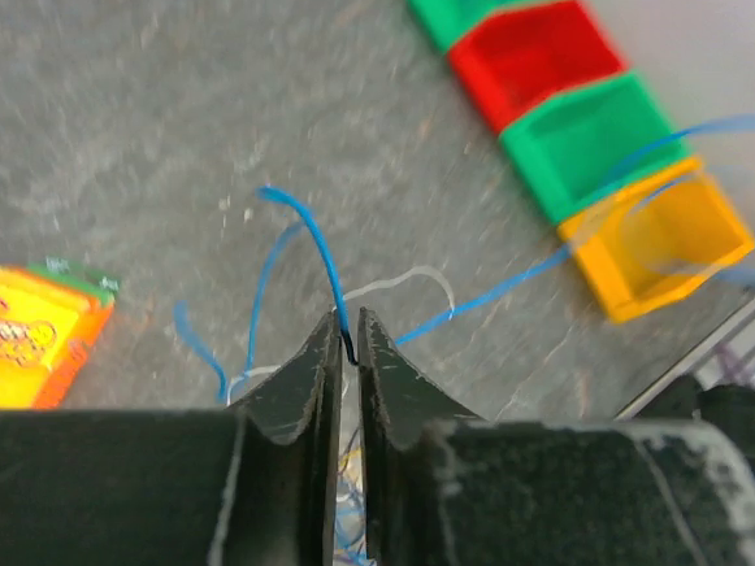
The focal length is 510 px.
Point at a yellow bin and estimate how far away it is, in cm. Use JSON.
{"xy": [655, 239], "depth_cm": 61.2}
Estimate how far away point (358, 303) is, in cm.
48.4
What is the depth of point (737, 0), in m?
0.553
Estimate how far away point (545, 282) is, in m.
0.550
